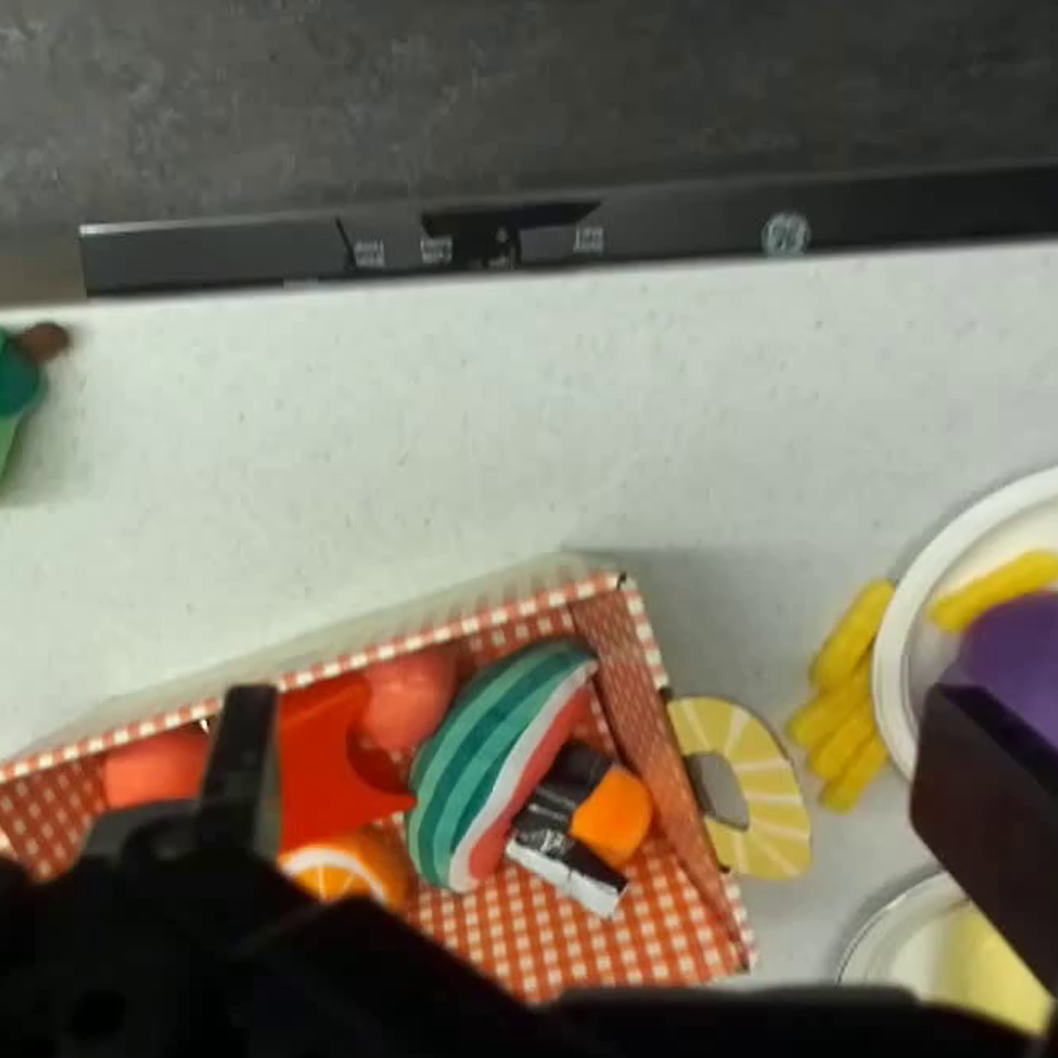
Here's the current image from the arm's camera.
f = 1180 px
gripper opening for the watermelon plushie near (x=490, y=769) (inches) = 2
the watermelon plushie near (x=490, y=769) length (inches) = 5
the box near (x=686, y=771) depth from viewpoint (inches) = 17
the watermelon plushie near (x=490, y=769) / the box near (x=686, y=771) distance (inches) = 3
